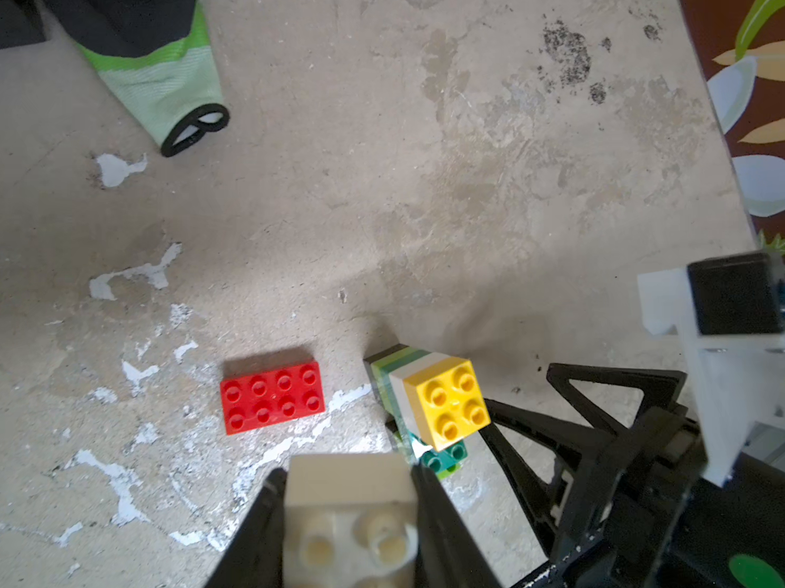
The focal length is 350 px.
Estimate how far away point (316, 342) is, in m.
0.256
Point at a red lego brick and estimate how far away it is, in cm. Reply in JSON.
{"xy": [276, 396], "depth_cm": 22.9}
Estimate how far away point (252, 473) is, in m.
0.242
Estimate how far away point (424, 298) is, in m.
0.277
